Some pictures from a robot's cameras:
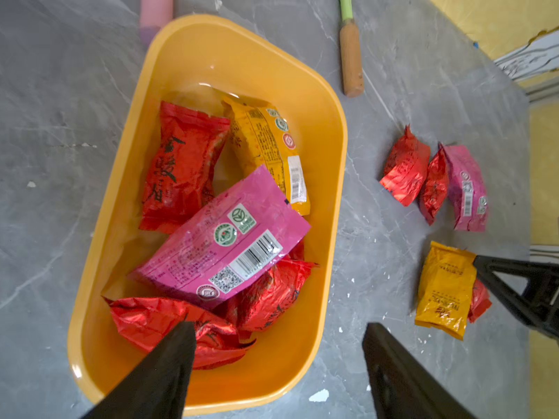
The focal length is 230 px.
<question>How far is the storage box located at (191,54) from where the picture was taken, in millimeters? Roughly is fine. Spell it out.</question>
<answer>one hundred seventy-six millimetres</answer>
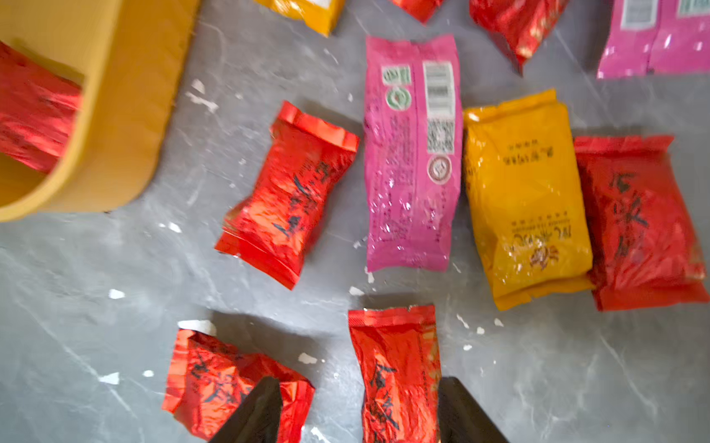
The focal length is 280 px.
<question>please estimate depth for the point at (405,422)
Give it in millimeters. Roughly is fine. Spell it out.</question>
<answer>one hundred fifty-six millimetres</answer>
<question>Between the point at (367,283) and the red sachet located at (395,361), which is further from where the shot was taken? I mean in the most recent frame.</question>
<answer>the point at (367,283)</answer>
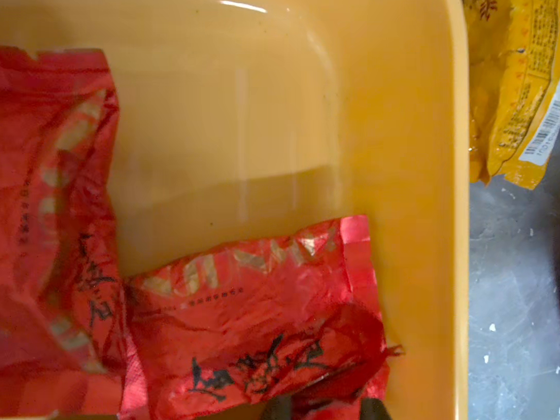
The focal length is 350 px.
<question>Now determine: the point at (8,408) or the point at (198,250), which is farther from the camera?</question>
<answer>the point at (198,250)</answer>
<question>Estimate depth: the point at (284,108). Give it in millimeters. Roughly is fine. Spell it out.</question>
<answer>one hundred forty-seven millimetres</answer>
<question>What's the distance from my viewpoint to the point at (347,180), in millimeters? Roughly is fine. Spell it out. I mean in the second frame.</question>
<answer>one hundred ninety-five millimetres</answer>
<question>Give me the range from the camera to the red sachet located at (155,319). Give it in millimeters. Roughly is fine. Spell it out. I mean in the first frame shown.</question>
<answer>one hundred forty-seven millimetres</answer>
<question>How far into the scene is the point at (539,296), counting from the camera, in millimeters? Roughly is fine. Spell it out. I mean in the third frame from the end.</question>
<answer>two hundred sixty-four millimetres</answer>
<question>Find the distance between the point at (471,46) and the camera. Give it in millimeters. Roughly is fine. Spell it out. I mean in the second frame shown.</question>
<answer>one hundred ninety-seven millimetres</answer>
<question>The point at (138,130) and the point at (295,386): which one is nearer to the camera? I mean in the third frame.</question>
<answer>the point at (295,386)</answer>
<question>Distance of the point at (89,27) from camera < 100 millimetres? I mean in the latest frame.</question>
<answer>no</answer>
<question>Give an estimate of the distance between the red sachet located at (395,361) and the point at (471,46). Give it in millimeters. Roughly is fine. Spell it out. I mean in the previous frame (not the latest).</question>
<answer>one hundred ninety-nine millimetres</answer>
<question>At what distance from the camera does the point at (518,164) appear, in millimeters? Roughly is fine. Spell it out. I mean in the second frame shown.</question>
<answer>one hundred fifty-six millimetres</answer>
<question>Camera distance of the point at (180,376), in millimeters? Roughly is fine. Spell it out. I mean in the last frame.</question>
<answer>one hundred thirteen millimetres</answer>
